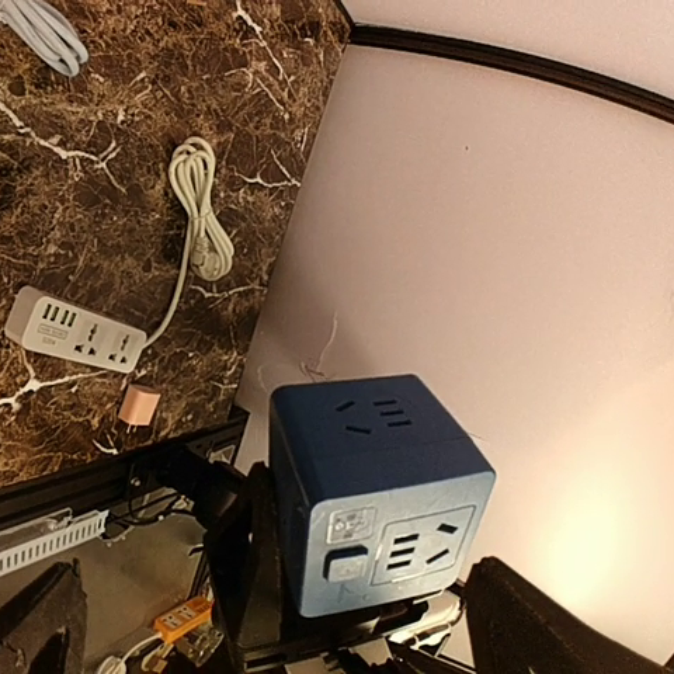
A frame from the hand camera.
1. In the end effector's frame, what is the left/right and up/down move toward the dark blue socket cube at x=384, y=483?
2.8 centimetres to the right; 0.1 centimetres up
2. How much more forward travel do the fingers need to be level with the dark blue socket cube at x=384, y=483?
3.5 centimetres
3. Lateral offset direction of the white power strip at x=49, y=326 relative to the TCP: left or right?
left
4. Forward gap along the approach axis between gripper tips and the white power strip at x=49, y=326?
29.3 centimetres
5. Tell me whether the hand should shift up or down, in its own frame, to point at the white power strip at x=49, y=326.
down
